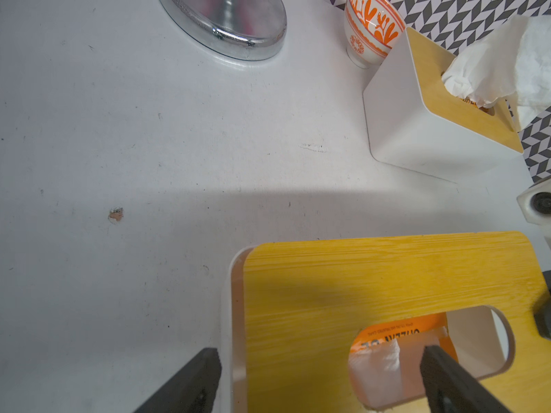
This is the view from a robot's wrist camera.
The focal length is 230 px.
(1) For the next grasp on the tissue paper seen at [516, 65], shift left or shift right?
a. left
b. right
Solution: b
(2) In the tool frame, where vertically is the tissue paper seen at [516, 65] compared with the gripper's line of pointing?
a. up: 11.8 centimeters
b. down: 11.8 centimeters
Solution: a
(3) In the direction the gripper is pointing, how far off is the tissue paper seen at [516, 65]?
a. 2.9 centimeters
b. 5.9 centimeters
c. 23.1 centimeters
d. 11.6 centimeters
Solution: c
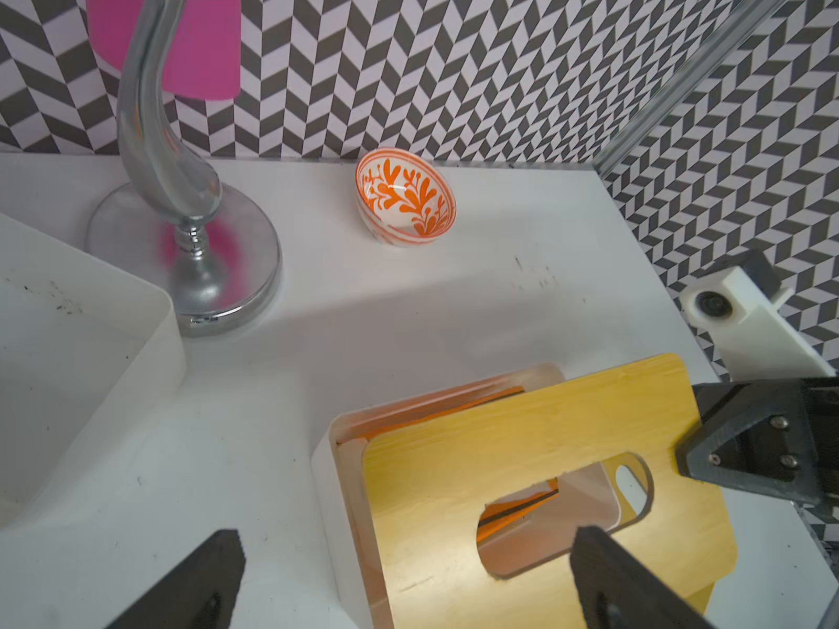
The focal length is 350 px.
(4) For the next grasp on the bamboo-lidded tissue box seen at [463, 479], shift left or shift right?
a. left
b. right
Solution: b
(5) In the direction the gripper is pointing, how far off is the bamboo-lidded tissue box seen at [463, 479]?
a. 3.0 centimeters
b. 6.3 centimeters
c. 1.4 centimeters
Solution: b
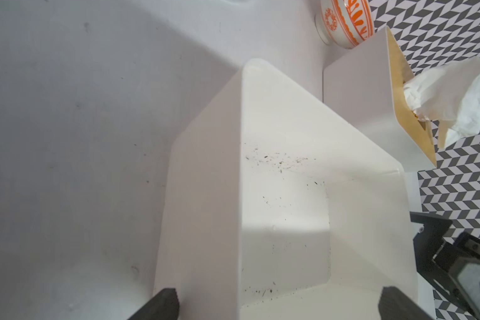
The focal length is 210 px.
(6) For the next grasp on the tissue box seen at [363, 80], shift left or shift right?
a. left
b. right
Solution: b
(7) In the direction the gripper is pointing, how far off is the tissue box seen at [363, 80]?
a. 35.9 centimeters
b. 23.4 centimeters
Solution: b
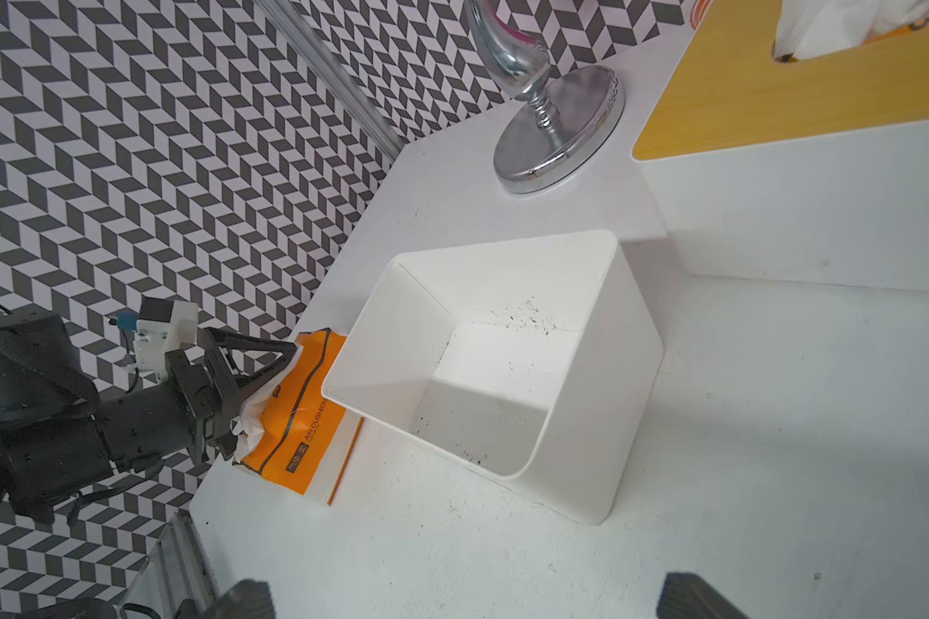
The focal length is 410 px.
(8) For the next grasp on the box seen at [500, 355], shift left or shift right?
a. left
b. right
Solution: b
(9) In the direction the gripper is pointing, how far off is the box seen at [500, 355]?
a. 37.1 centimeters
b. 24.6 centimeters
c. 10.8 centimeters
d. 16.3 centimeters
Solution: b
